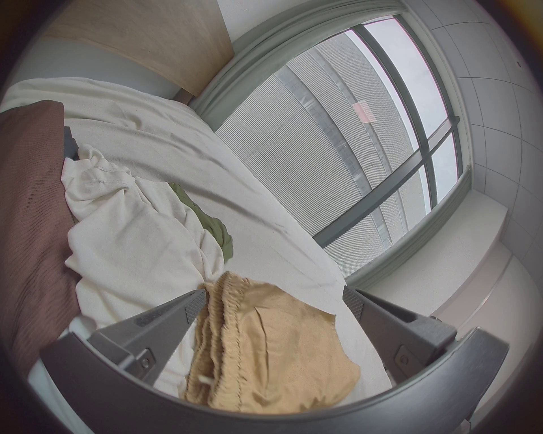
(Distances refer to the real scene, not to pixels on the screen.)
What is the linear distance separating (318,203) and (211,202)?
3.662ft

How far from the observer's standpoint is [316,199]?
4.159 ft

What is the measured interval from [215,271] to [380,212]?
159.5 cm

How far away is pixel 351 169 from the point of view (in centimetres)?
115.9

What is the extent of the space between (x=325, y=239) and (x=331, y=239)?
55mm

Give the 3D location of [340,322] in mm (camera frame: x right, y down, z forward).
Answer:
(293, 440, 492)

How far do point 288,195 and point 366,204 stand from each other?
30.26 inches

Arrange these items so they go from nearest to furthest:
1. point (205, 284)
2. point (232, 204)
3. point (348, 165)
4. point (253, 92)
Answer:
point (205, 284) < point (232, 204) < point (253, 92) < point (348, 165)

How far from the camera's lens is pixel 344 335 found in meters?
0.43

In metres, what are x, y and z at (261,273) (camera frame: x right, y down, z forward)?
(-0.021, 0.129, 0.322)

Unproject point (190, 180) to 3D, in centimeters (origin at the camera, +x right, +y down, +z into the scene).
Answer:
(-18.9, -8.5, 31.1)

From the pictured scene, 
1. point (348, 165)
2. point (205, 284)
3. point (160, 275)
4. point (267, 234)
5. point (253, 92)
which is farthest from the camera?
point (348, 165)

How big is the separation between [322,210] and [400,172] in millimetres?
926

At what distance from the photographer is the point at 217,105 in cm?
78.2

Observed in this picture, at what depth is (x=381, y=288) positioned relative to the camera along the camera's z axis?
150.5 centimetres

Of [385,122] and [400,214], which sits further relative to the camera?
[400,214]

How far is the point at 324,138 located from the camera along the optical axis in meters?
1.03

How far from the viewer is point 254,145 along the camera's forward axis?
1.01m

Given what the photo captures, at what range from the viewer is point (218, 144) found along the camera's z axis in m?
0.73

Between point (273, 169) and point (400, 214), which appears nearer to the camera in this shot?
point (273, 169)

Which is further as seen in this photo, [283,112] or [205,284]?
[283,112]

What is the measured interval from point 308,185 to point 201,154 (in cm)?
93.2

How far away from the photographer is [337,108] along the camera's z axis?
92.3cm
